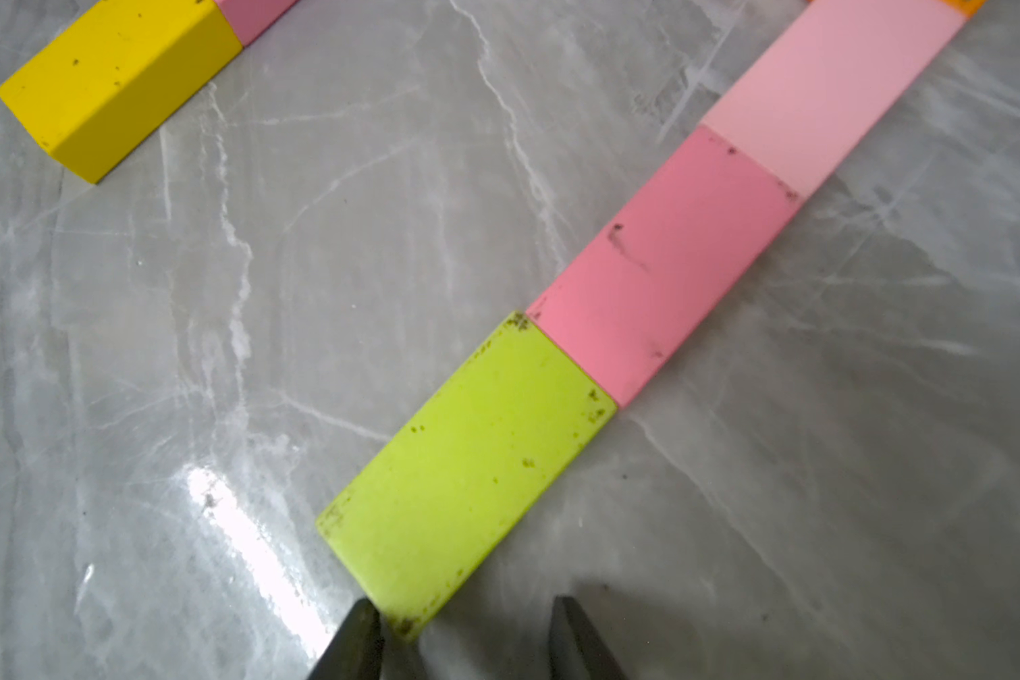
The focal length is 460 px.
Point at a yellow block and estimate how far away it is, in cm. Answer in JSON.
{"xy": [126, 65], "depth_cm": 12.6}
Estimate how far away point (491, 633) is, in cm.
10.0
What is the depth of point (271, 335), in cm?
12.0
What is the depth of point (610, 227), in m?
0.103
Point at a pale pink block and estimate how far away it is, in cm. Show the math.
Location: (815, 93)
Endpoints: (788, 29), (883, 113)
Apparent size = sqrt((883 - 788)**2 + (113 - 29)**2) = 127 px
Real size ~ 2.9 cm
Depth = focal length * real size / apparent size = 460 * 2.9 / 127 = 10.5 cm
